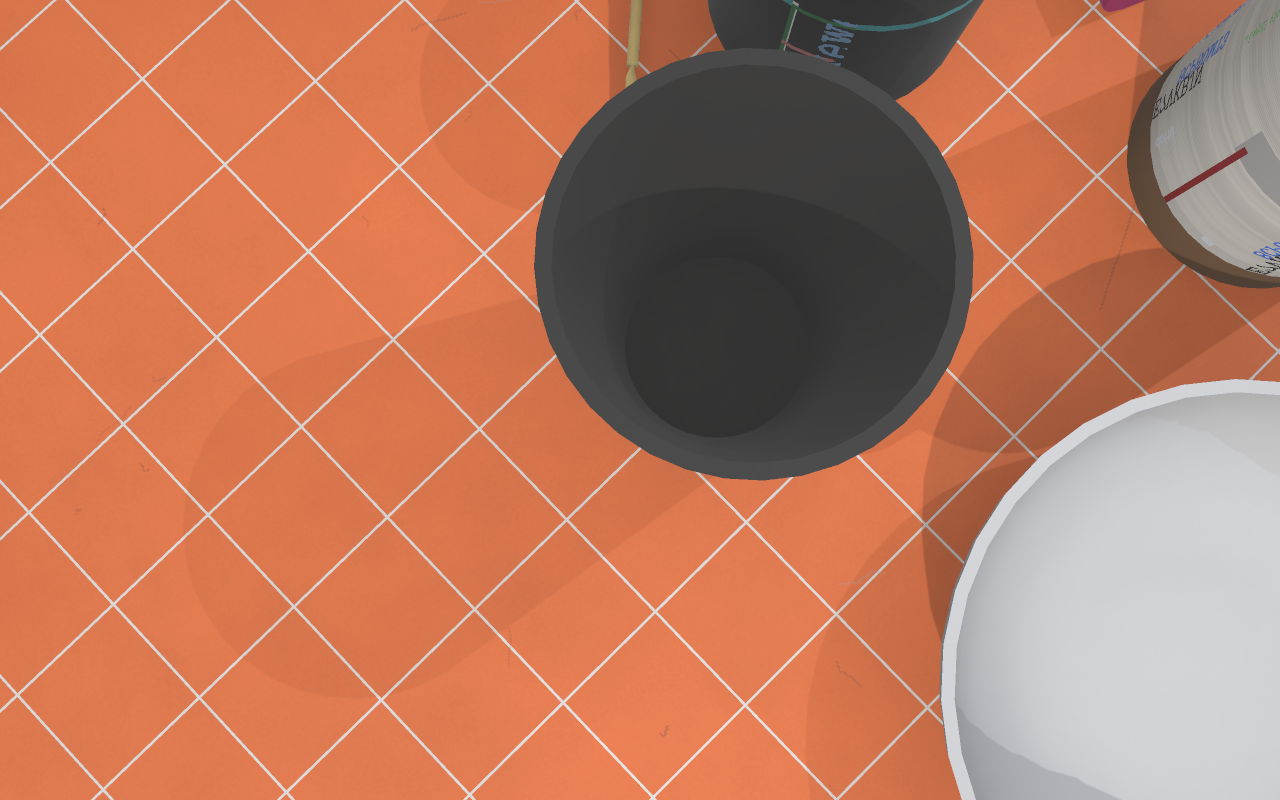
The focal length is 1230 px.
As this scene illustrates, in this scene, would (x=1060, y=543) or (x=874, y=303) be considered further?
(x=1060, y=543)

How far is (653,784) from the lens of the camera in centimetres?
30.6

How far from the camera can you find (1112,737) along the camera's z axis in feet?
1.00

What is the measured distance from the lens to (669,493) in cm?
31.3

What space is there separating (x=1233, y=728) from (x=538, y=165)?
22.6 cm

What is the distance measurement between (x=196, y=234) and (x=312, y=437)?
6.2 cm

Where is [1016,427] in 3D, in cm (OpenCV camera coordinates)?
(9.7, 0.7, 31.5)

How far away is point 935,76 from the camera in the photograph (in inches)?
12.76

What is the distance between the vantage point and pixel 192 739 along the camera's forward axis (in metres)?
0.31

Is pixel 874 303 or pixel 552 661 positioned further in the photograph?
pixel 552 661

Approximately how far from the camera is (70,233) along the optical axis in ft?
1.05

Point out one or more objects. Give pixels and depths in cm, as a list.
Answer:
- cup [753, 264]: 31.5 cm

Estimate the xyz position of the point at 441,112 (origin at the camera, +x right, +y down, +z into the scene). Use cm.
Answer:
(-5.2, -7.6, 32.3)

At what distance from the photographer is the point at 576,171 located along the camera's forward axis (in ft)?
0.70

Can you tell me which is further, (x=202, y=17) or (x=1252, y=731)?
(x=202, y=17)

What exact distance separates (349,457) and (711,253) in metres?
0.11

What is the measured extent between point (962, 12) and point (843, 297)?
0.07 m

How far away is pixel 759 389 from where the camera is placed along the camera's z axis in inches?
12.28
